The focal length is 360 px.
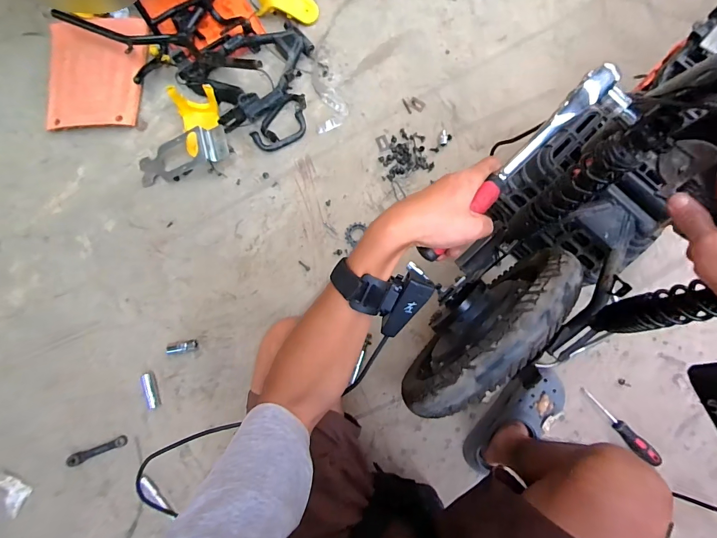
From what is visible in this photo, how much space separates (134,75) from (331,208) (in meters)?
0.61

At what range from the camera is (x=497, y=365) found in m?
0.47

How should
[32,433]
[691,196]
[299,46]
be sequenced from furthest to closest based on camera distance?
[299,46]
[32,433]
[691,196]

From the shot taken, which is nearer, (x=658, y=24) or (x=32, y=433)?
(x=32, y=433)

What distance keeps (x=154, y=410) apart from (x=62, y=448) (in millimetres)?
192

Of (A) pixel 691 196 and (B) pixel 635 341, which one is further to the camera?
(B) pixel 635 341

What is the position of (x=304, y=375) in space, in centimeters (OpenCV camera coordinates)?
(-5.1, 10.1, 34.4)

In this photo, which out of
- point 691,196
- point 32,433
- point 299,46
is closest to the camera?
point 691,196

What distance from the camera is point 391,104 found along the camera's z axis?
0.96m

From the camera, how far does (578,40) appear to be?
984 millimetres

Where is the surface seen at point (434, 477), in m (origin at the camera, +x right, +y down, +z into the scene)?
(0.164, 0.447, 0.774)

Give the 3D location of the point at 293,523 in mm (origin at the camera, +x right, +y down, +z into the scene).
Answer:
(-51, 200, 284)

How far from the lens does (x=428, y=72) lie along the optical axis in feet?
3.18

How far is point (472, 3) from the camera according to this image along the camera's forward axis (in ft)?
3.31

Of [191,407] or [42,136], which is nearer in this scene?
[191,407]

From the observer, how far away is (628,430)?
2.545 feet

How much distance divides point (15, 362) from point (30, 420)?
0.14 m

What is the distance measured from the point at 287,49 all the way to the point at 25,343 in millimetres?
955

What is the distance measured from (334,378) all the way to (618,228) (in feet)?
1.69

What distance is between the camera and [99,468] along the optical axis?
76.7 centimetres

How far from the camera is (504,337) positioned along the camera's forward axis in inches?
18.70

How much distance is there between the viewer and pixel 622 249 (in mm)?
579

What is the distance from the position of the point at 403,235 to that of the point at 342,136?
705 millimetres
